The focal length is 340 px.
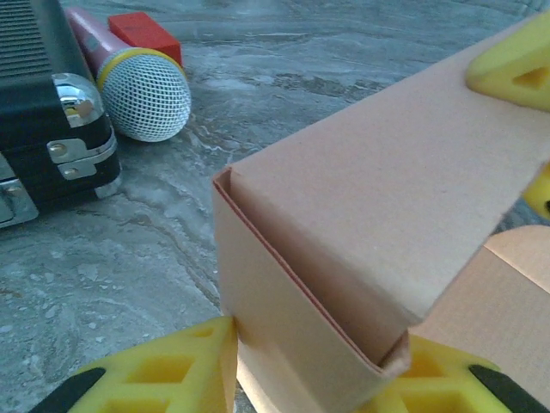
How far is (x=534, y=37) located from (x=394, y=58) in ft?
0.96

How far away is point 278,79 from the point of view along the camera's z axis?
28.1cm

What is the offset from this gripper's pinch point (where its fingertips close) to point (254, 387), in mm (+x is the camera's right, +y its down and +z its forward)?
(-9, 23, 15)

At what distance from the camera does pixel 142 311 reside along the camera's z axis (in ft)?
0.47

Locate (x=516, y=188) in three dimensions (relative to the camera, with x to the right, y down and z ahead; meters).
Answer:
(0.045, -0.003, 0.064)

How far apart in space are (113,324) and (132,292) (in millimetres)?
15

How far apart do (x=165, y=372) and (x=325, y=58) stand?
1.019 ft

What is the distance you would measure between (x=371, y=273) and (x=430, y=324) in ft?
0.42

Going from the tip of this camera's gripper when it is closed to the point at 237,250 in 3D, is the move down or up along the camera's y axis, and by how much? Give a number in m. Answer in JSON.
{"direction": "up", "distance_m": 0.026}

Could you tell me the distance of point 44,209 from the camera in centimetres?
15.4

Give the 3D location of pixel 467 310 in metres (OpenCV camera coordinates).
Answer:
(0.093, 0.051, 0.165)

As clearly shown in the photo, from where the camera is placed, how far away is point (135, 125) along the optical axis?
0.18 m

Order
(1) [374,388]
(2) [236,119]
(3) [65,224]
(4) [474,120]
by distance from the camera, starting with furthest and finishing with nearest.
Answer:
(2) [236,119] > (3) [65,224] > (4) [474,120] > (1) [374,388]

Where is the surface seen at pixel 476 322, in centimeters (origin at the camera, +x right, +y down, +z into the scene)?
(9.5, 5.6, 16.1)

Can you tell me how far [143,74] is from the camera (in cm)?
17.4

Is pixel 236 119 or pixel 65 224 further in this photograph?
pixel 236 119

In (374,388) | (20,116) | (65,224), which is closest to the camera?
(374,388)

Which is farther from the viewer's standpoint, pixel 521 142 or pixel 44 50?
pixel 44 50

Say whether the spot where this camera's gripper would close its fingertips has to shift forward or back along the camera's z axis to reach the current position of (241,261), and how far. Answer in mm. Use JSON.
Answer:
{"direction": "back", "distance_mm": 21}

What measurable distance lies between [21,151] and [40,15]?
0.261 ft

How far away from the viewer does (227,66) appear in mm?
284

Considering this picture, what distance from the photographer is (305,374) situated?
7.2cm

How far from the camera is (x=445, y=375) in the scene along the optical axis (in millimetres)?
60

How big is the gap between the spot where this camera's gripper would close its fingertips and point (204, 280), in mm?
72

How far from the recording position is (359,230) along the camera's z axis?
5.7cm

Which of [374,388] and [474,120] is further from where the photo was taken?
[474,120]

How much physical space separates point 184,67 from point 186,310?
0.21 metres
